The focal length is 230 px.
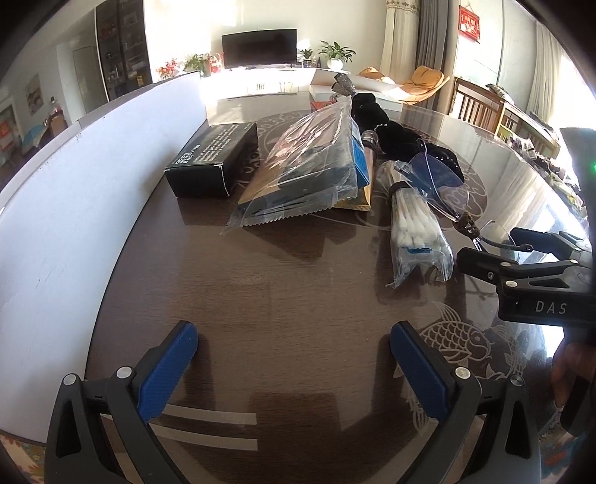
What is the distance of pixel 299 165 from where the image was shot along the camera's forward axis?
0.146m

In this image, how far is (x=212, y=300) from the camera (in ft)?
0.414

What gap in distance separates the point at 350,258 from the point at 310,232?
1.33 inches

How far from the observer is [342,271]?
138 mm

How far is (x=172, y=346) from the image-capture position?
0.082m

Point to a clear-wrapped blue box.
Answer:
(317, 168)

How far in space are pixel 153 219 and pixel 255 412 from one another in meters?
0.171

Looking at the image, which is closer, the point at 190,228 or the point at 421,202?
the point at 421,202

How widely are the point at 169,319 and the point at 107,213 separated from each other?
99 millimetres

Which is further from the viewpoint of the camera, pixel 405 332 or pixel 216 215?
pixel 216 215

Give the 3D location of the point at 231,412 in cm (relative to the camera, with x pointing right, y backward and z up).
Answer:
(-2.9, -8.8, -7.3)

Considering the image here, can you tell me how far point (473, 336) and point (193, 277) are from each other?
184 mm

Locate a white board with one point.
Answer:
[75, 194]

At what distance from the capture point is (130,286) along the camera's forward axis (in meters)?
0.131

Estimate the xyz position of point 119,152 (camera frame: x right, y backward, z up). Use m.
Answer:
(-0.143, -0.135, 0.088)

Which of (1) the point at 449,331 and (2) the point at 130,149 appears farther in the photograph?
(2) the point at 130,149

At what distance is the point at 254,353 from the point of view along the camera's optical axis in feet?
0.353

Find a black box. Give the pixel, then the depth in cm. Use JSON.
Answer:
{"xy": [212, 160], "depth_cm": 16.2}

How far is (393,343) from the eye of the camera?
0.335 ft

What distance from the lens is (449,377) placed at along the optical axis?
58 millimetres
